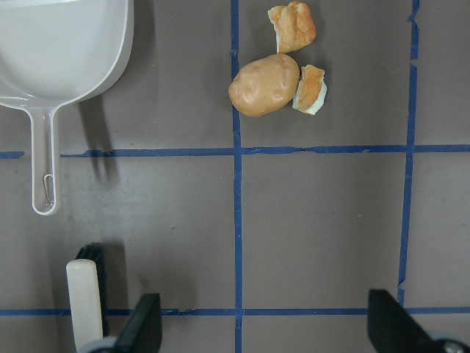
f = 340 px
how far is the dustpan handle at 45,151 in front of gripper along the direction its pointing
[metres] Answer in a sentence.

In the gripper's forward direction, the gap from the tips to the dustpan handle at 45,151 measures 0.251 m.

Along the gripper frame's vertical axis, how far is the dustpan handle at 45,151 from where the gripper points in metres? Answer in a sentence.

To line the gripper up with the dustpan handle at 45,151 in its own frame, it must move 0.060 m up.

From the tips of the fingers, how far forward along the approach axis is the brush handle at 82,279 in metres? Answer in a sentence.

Projected onto the approach axis, the distance from the fingertips to the brush handle at 82,279 comes to 0.276 m.

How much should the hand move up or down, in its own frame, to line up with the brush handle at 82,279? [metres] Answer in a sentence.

The TCP, moving up or down in the tool frame to center on the brush handle at 82,279, needs to go 0.108 m down.

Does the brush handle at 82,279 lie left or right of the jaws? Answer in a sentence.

Relative to the end effector, the brush handle at 82,279 falls on the left.

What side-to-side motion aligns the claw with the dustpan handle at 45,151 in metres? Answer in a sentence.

Laterally, the dustpan handle at 45,151 lies away from the gripper tips by 0.239 m left.

